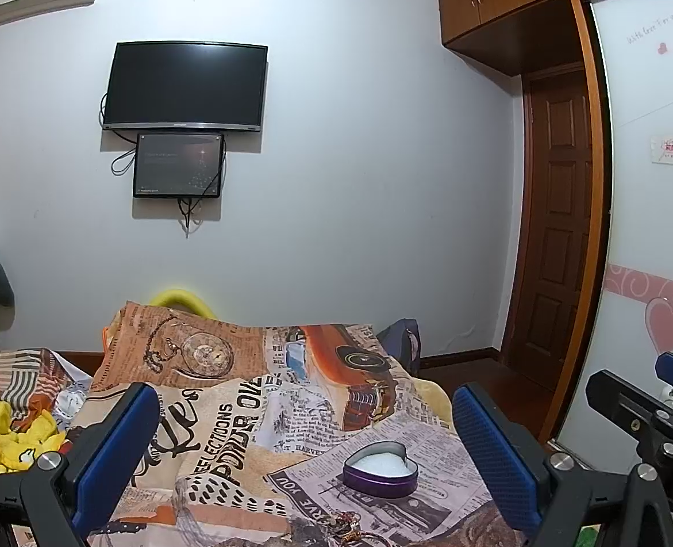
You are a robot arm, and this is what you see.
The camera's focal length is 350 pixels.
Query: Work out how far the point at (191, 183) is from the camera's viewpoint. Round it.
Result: 140 centimetres.
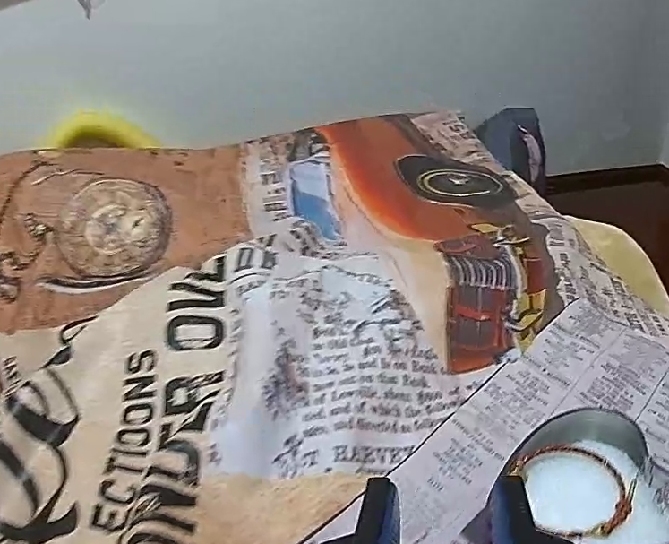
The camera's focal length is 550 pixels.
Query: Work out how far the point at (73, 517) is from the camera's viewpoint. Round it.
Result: 24 centimetres.
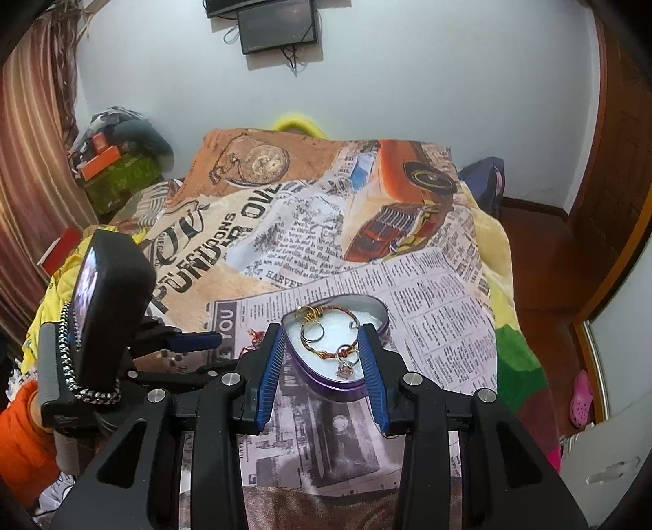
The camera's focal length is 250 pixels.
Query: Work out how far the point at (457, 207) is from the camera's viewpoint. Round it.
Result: 43 centimetres.
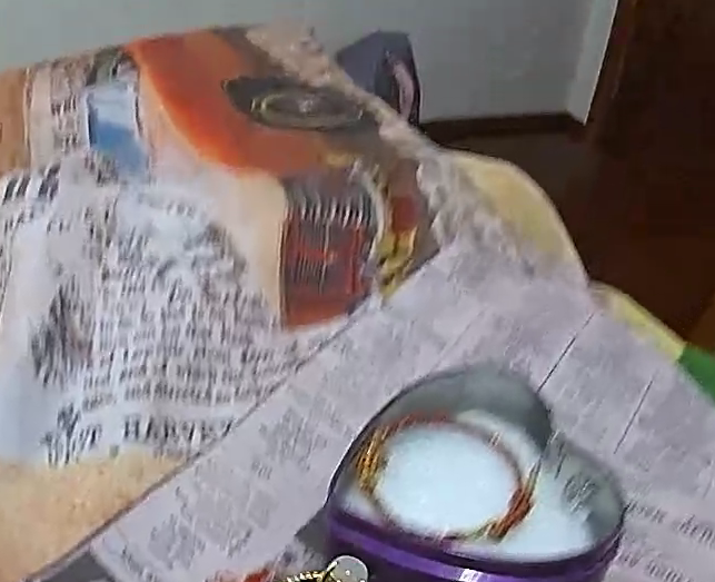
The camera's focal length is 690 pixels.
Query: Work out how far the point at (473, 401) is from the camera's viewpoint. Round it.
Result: 27 centimetres.
